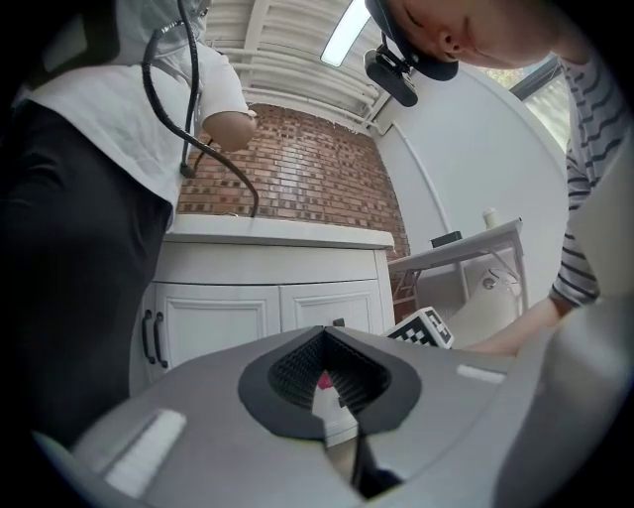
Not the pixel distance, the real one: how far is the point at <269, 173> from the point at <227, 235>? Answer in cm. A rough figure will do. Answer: 83 cm
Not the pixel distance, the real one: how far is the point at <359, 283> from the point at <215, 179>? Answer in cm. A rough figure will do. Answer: 100 cm
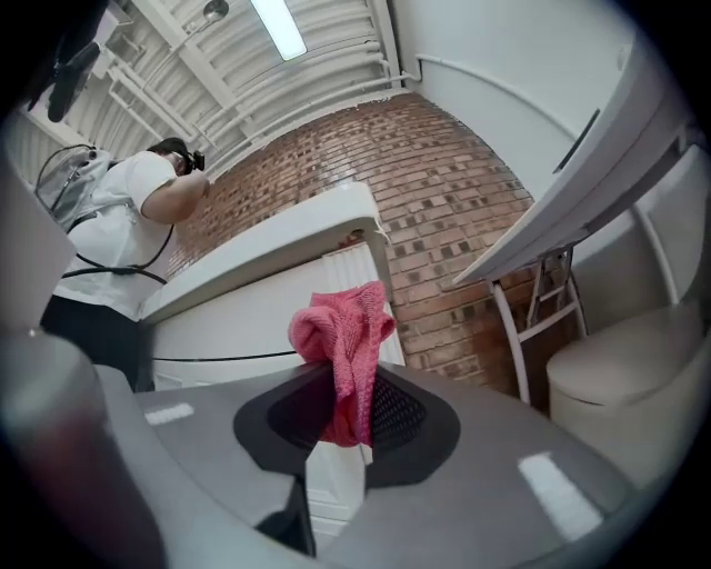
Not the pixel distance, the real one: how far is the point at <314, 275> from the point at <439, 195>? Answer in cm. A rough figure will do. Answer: 75 cm
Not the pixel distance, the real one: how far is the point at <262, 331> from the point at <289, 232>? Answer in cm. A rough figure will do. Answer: 12 cm
